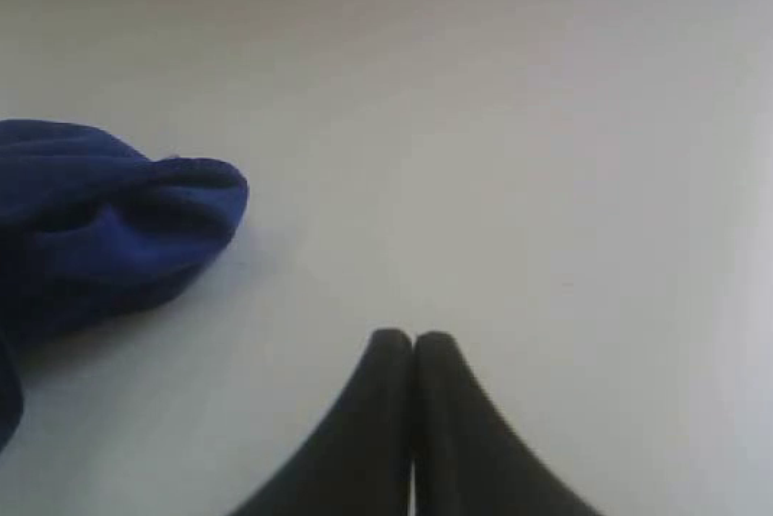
(1) How deep is the cloth located at (67, 191) relative to the fingertips, in the gripper's pointing direction? Measure in cm.
Solution: Around 16.9 cm forward.
(2) how far left-right is the cloth located at (67, 191) relative to the hand
Measure in cm.
Solution: It comes to 13.4 cm left.
